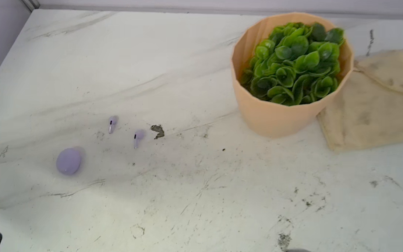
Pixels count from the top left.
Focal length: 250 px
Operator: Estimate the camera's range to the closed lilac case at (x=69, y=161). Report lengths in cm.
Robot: 44.1
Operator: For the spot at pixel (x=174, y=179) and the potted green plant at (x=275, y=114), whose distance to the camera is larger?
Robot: spot at pixel (x=174, y=179)
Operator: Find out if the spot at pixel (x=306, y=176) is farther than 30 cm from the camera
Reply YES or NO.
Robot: YES.
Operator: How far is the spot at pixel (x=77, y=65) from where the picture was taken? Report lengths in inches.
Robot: 22.0
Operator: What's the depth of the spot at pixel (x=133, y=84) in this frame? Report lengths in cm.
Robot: 51.1
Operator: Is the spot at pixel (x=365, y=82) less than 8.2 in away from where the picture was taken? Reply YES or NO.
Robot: NO.
